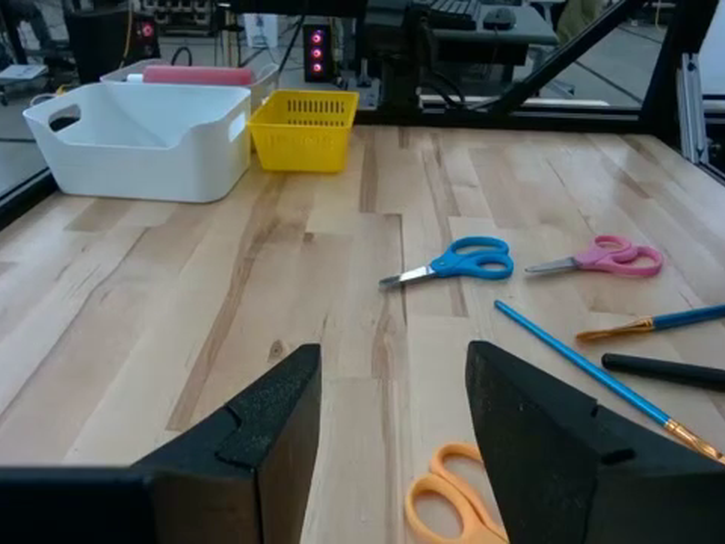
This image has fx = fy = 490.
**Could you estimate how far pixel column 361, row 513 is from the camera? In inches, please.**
roughly 8.8 inches

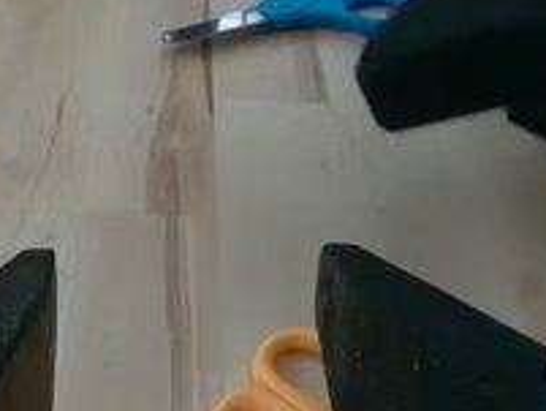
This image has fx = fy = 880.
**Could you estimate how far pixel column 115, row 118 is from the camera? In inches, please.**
roughly 12.5 inches

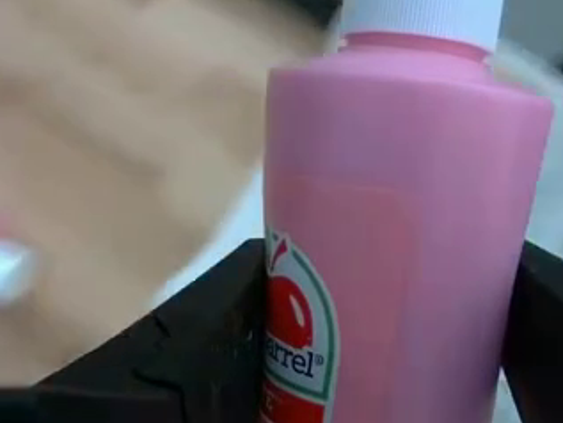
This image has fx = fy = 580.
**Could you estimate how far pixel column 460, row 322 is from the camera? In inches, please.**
roughly 3.3 inches

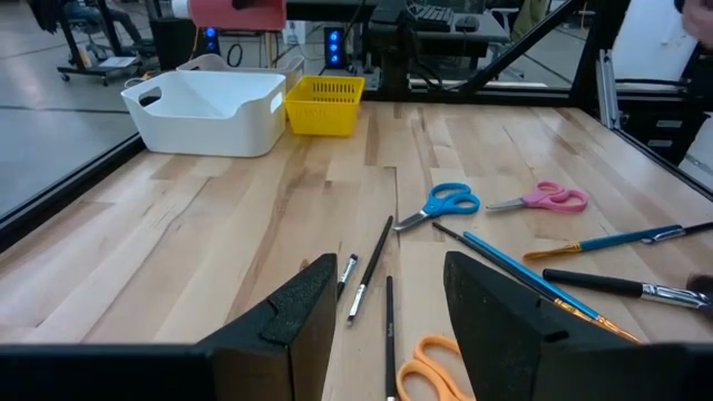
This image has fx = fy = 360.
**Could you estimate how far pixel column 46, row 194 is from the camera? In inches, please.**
roughly 15.3 inches

